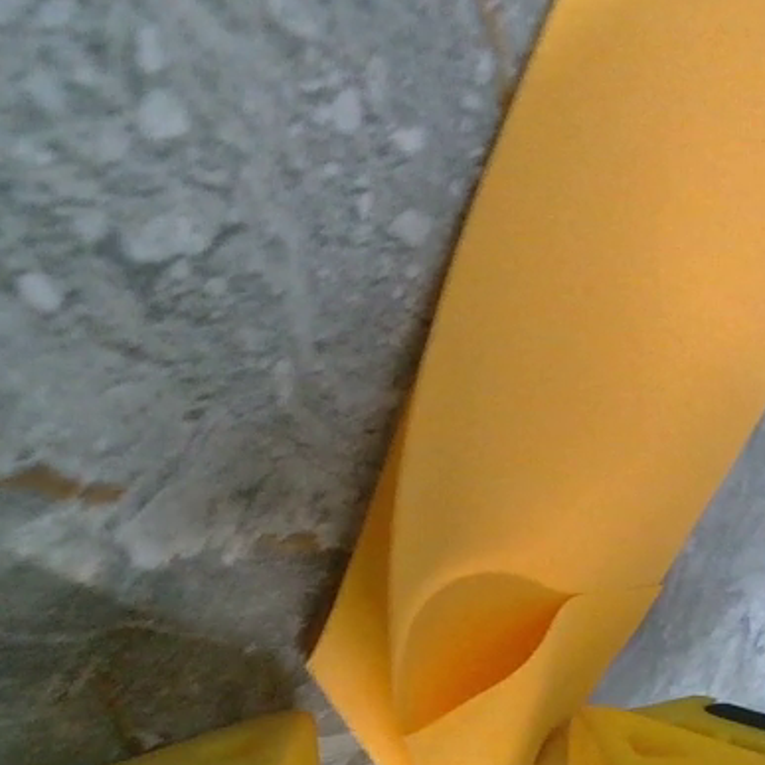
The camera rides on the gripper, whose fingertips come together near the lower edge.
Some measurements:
(1) Give the along-axis distance from the fingertip plane to the orange-yellow paper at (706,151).
Solution: 3.1 cm
(2) the move, not forward, that aims the claw at the orange-yellow paper?
Solution: 3.2 cm right, then 6.5 cm up
